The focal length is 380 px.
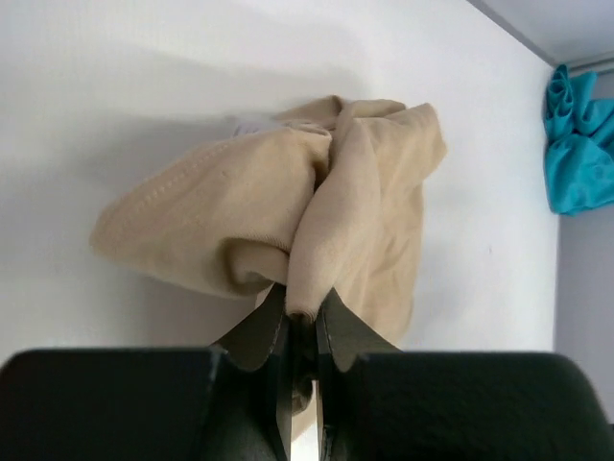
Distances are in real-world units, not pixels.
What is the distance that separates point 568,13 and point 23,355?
0.69m

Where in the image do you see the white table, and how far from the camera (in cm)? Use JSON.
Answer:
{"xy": [116, 96], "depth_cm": 18.3}

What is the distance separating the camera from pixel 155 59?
194 millimetres

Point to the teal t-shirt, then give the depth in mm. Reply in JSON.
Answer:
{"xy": [580, 144], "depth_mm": 579}

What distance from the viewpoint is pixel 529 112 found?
559 mm

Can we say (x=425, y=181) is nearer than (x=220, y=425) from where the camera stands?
No

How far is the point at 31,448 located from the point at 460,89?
1.525ft

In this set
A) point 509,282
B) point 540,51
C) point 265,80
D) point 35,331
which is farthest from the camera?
point 540,51

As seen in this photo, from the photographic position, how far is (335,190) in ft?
0.47

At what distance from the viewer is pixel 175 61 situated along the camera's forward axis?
0.661ft

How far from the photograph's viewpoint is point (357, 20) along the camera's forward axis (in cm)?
29.8

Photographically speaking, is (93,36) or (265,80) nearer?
(93,36)

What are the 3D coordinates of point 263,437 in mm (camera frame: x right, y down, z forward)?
(-7, 32, 60)

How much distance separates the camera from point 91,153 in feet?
0.58

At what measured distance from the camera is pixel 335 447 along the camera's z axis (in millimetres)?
62

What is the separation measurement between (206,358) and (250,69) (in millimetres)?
232

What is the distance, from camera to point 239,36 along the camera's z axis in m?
0.23

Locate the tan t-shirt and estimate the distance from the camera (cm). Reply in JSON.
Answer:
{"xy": [260, 221], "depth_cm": 13.3}

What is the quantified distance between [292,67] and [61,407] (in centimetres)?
25.9

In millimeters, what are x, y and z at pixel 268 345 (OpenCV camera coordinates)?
(-8, 23, 79)
